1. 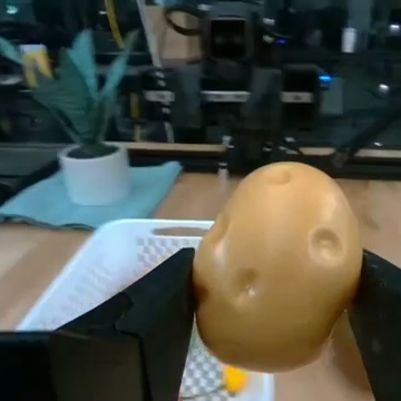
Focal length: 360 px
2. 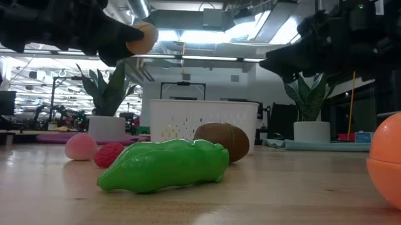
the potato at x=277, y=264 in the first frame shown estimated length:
5 cm
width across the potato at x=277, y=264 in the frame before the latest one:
4 cm
